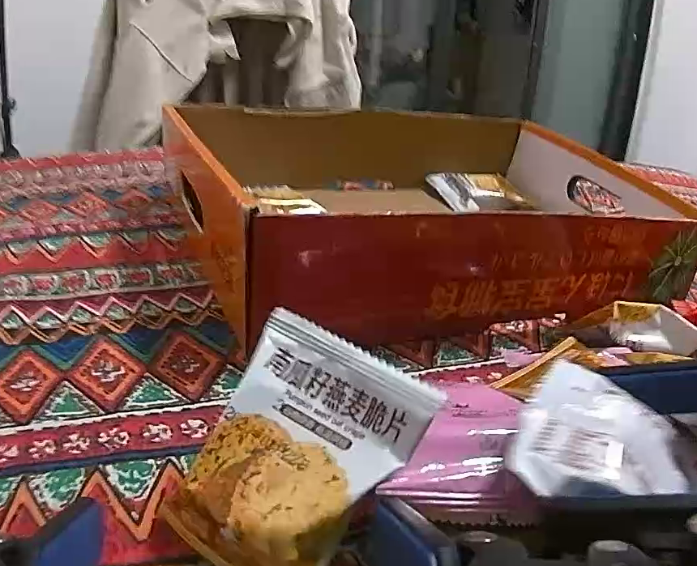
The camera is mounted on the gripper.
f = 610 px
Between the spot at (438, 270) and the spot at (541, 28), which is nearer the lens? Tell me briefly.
The nearer one is the spot at (438, 270).
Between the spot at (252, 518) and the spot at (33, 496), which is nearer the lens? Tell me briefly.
The nearer one is the spot at (252, 518).
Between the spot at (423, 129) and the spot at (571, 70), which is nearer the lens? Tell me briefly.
The nearer one is the spot at (423, 129).
